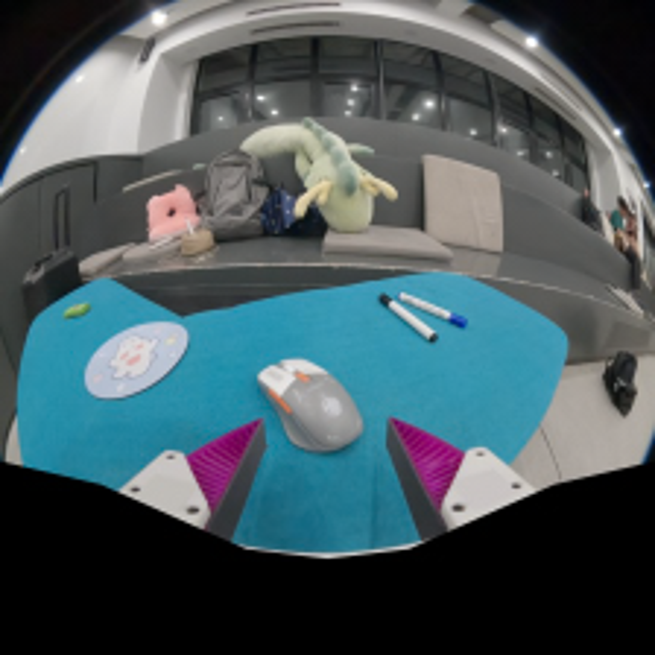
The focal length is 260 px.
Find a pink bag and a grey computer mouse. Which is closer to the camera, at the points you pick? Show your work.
Pink bag: pixel (173, 214), depth ≈ 109.7 cm
Grey computer mouse: pixel (308, 402), depth ≈ 21.6 cm
Comparison: 21.6 < 109.7
Answer: grey computer mouse
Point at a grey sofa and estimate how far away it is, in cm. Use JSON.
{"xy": [440, 206], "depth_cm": 106.0}
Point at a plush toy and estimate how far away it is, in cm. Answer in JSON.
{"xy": [317, 171], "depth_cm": 86.5}
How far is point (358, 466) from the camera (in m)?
0.193
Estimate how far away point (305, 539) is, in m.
0.133
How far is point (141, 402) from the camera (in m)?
0.230
